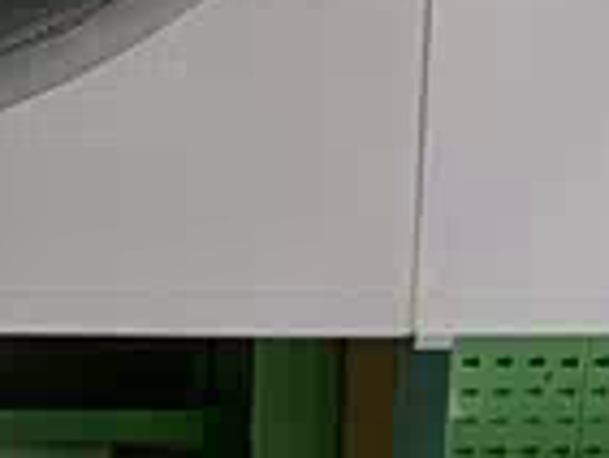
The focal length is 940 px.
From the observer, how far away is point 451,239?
0.499 meters

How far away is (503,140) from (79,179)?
212mm

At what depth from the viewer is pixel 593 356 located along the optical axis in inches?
57.25

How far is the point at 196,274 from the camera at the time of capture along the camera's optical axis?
18.99 inches

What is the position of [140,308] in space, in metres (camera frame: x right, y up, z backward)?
(-0.086, -0.041, -0.483)

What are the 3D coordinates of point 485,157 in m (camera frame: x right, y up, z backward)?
(0.088, 0.037, -0.489)

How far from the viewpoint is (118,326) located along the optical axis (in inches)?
19.02

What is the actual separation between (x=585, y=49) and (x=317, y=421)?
0.318 meters

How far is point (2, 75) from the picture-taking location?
0.123m

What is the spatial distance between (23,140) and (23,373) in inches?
37.89

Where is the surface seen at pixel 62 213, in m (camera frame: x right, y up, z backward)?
(-0.123, 0.007, -0.462)

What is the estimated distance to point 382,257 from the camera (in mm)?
496

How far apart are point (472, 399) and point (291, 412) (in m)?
0.829

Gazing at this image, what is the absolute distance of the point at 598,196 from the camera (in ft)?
1.655

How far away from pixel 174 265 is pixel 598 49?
9.26 inches

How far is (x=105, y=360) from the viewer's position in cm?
135.3

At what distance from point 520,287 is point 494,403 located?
38.73 inches

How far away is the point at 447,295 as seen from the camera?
50.7cm
